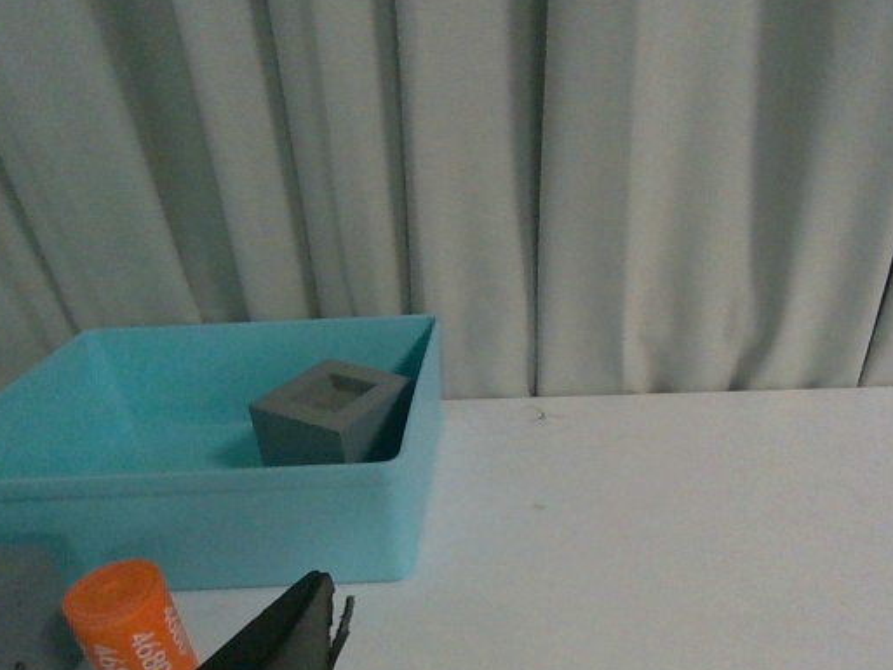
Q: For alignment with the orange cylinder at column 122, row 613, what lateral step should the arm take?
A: Left: 21.8 centimeters
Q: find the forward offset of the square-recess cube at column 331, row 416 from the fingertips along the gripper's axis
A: About 35.8 centimeters
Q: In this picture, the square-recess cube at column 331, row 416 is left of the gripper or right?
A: Left
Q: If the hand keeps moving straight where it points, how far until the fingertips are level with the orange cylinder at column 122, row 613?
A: About 17.6 centimeters
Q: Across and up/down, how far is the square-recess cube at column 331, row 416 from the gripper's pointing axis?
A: Left: 15.7 centimeters and down: 17.8 centimeters
